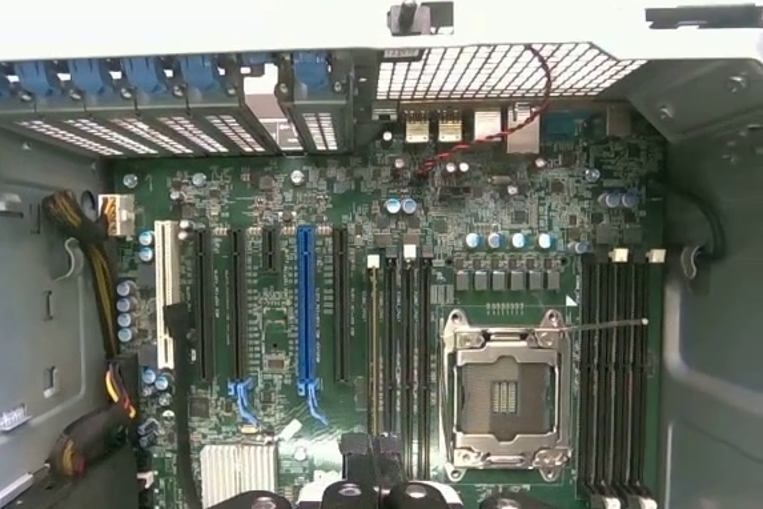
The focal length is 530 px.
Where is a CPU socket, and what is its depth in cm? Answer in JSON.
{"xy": [506, 373], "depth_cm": 30.7}
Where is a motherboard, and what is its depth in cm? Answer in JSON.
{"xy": [465, 307], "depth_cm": 30.9}
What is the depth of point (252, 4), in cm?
15.7
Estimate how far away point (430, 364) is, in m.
0.31
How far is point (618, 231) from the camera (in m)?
0.30
